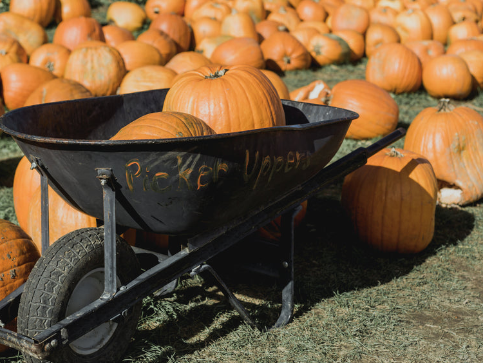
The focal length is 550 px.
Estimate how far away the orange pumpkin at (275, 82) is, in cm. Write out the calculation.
Edge pixels: (267, 70), (288, 99)
Actual size ≈ 34.4 cm
Size in pixels = √((288 - 267)² + (99 - 70)²) = 36 px
Distance = focal length · actual size / size in pixels = 550 · 34.4 / 36 = 525.6 cm
